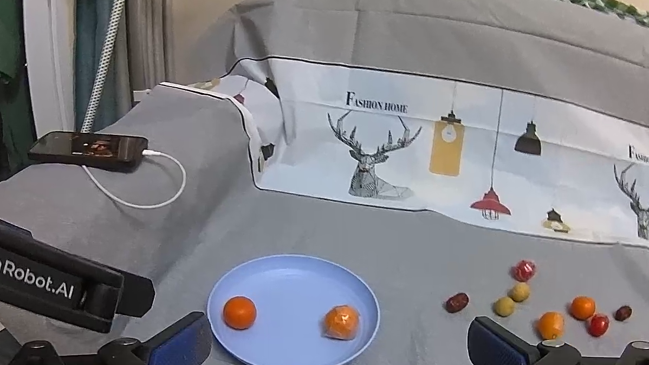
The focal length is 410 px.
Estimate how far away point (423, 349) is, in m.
0.449
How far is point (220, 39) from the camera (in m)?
0.873
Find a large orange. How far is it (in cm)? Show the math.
Position in the image: (240, 313)
Opposite edges: (239, 296), (239, 329)
Span in the image = 329 - 296 = 33 px
True span ≈ 3.8 cm
Distance from the camera = focal length × true span / span in the image = 410 × 3.8 / 33 = 47.2 cm
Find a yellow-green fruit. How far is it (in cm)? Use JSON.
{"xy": [505, 305], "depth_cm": 50.7}
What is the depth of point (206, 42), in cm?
88.4
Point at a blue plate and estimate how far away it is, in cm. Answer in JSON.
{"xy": [294, 291], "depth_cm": 51.4}
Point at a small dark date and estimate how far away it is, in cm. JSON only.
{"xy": [456, 303], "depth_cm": 51.0}
